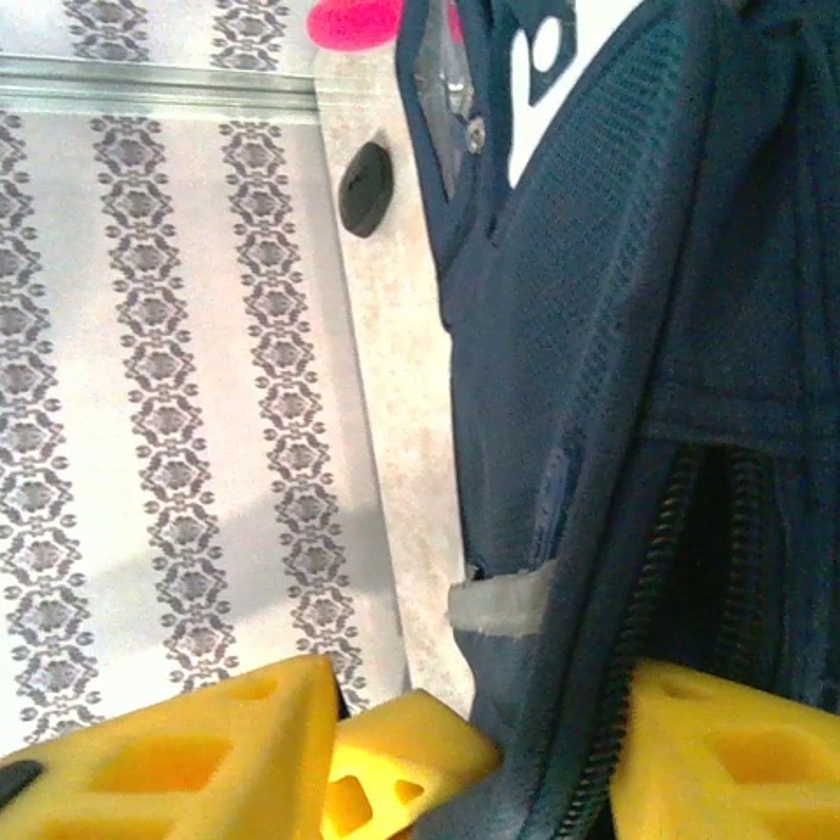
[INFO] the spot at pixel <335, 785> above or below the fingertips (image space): below
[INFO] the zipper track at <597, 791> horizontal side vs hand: right
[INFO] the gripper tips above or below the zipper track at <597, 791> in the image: above
